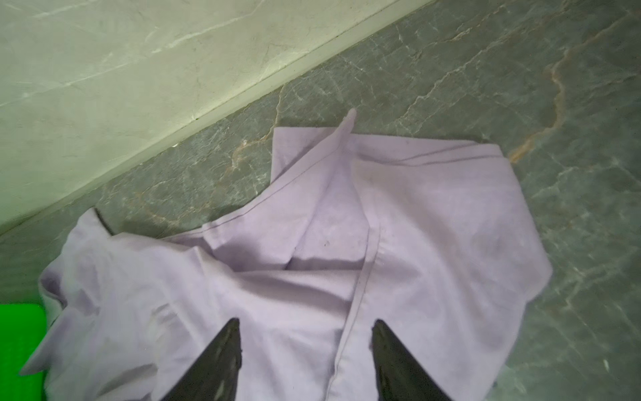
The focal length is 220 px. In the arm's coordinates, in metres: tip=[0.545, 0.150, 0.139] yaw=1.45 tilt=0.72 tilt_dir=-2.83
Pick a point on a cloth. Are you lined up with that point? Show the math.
Cloth: at (388, 229)
Going straight down, the gripper lands at: (349, 282)
Error right in the picture ≈ 0.037 m
Error up in the picture ≈ 0.044 m
Picture right, in the arm's axes = (cos(yaw), sin(yaw)) = (cos(1.45), sin(1.45)) = (0.121, 0.993)
Picture up, in the arm's axes = (-sin(yaw), cos(yaw)) = (-0.993, 0.121)
Move = error right × picture right + error up × picture up = 0.037 × (0.121, 0.993) + 0.044 × (-0.993, 0.121) = (-0.039, 0.042) m
Goal = tip + move = (0.545, 0.150) + (-0.039, 0.042) = (0.506, 0.192) m
Distance to move = √((-0.039)² + 0.042²) = 0.057 m
Lined up (within 0.02 m)? 0.057 ≥ 0.02, so no
